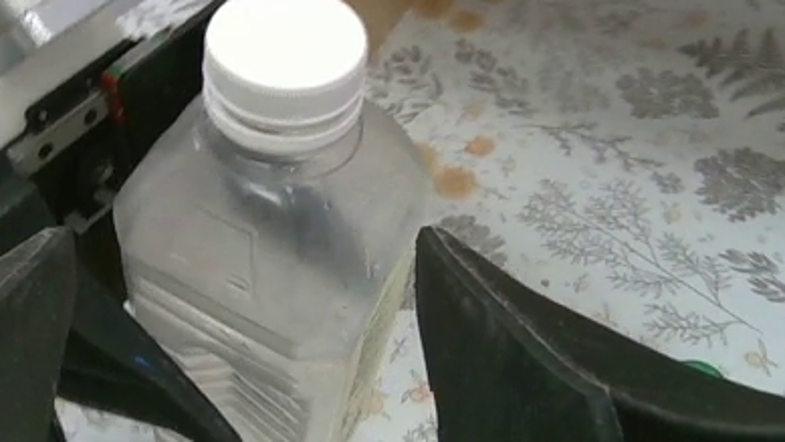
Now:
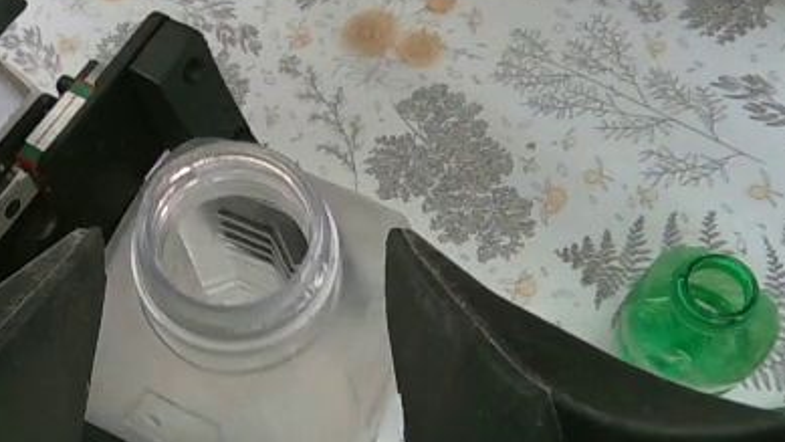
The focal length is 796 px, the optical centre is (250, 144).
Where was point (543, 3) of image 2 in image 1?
[573, 161]
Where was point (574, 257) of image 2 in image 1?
hidden
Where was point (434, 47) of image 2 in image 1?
[468, 183]
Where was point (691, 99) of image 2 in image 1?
[699, 266]
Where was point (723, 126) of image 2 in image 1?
[726, 294]
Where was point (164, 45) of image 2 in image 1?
moved
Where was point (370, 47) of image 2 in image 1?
hidden
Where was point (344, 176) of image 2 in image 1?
hidden
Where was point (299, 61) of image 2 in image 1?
hidden
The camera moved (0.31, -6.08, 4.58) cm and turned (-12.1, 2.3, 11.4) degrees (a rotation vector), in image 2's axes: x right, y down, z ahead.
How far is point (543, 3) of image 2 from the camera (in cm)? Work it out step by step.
Same point in image 1: (573, 161)
Lens distortion: small
Corrected for the turn = (573, 161) rotated by (12.1, -2.3, -11.4) degrees = (525, -69)
Parallax in y = -69 − 3 = -72 px
Pixels from centre = -69 − 144 = -213 px
Depth = (focal length × move down − pixels from centre × move ahead) / parallax = (796 × (-6.08) − (-213) × 4.58) / (-72) = (-4839.68 − (-975.54)) / (-72) = -3864.14 / (-72) = 53.7 cm
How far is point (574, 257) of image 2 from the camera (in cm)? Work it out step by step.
Same point in image 1: hidden, so can't triangulate
Depth by eye ≈ 47.3 cm
